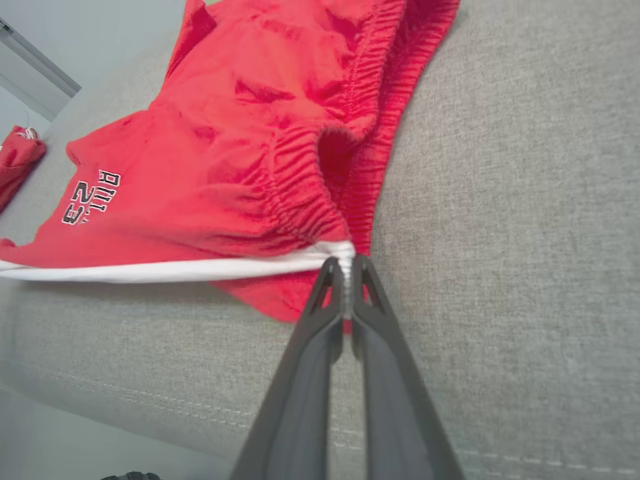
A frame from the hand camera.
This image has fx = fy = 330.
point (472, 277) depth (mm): 114
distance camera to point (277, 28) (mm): 192
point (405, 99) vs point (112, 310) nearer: point (405, 99)
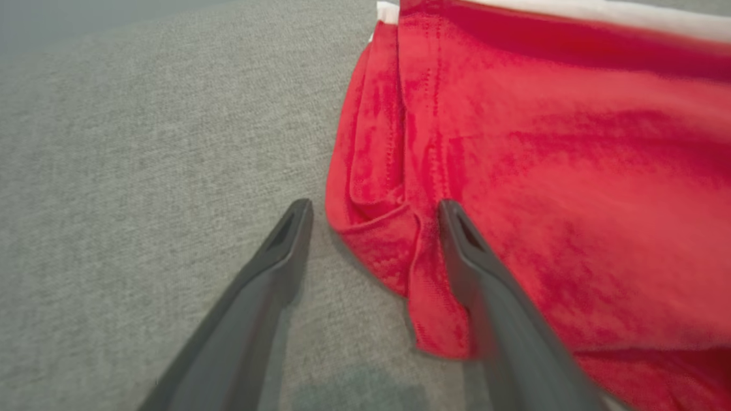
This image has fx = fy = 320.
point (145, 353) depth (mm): 85
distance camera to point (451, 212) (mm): 93
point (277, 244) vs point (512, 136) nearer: point (277, 244)
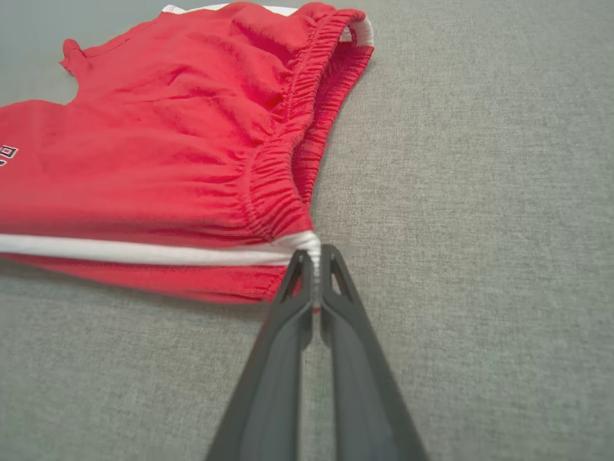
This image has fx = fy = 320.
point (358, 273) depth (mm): 135
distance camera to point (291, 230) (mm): 126
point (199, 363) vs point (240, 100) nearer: point (199, 363)
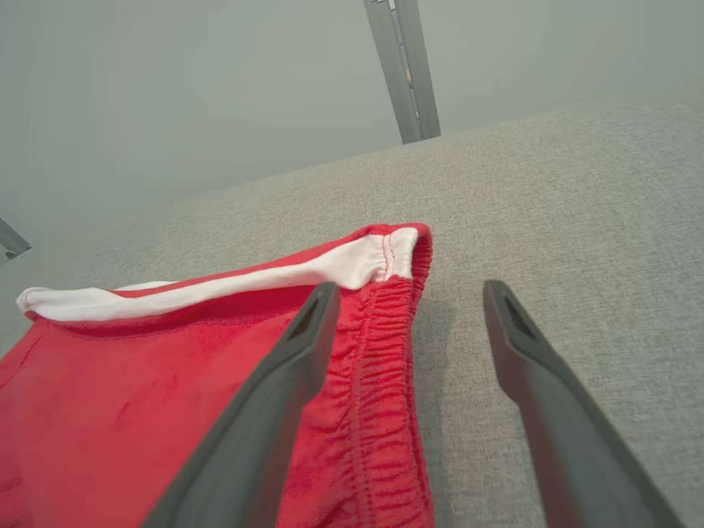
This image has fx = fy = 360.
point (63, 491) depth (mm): 182
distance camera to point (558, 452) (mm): 59
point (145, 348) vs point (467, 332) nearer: point (467, 332)
